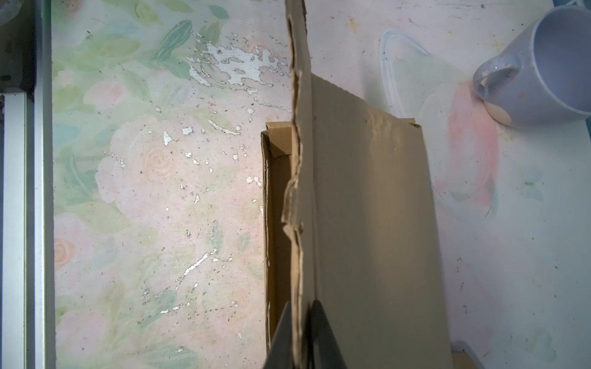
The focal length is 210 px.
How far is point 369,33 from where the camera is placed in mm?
289

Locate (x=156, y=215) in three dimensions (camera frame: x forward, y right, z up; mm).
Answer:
(235, -163, -24)

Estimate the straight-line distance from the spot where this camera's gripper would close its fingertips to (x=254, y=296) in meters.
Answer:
0.16

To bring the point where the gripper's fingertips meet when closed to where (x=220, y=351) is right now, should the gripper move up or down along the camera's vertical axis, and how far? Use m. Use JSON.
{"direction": "down", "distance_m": 0.111}

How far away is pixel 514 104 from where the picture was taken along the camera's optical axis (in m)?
0.24

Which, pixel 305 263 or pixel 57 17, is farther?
pixel 57 17

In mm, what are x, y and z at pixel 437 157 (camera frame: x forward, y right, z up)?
(279, 183, 45)

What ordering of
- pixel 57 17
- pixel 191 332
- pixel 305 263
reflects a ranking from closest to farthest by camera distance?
pixel 305 263 < pixel 191 332 < pixel 57 17

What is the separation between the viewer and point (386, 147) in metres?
0.18

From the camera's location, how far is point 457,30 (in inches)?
11.96

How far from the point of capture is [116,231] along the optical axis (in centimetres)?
22.9

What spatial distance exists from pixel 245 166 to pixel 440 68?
29.9cm

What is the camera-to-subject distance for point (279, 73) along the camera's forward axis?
0.881ft

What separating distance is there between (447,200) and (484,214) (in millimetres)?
54

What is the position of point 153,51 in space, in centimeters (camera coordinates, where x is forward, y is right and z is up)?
(25.5, -18.1, 16.3)

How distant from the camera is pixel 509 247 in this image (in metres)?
0.28

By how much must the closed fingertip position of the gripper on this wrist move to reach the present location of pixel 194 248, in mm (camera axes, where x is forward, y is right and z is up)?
(141, -119, -9)

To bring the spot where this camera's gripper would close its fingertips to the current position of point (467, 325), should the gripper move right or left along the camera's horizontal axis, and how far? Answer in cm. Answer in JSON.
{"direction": "right", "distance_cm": 20.7}

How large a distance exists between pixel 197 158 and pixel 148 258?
0.12 m

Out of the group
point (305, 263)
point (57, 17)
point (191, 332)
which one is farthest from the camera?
point (57, 17)

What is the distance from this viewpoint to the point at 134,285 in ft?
0.74

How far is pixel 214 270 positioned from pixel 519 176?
16.37 inches

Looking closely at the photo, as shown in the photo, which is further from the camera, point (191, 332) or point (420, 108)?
point (420, 108)

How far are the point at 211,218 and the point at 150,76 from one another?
17.9 centimetres

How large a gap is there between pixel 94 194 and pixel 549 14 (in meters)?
0.53

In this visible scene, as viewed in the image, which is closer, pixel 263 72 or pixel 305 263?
pixel 305 263

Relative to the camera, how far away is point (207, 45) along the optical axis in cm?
26.3
